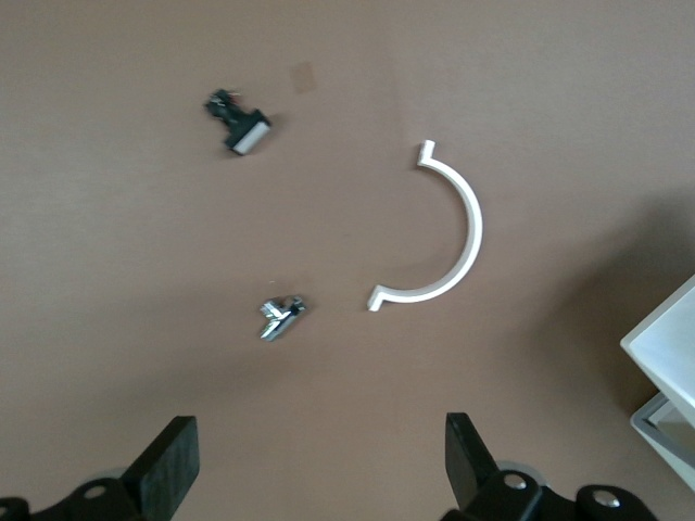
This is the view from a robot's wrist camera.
Q: The gripper should point straight at the white curved plastic strip. How far must it move in each in-plane direction in centimeters? Round it.
A: right by 5 / up by 0
Q: How far does the hand need to go straight ahead to be even with the white curved plastic strip in centimeters? Round it. Digits only.
A: 31
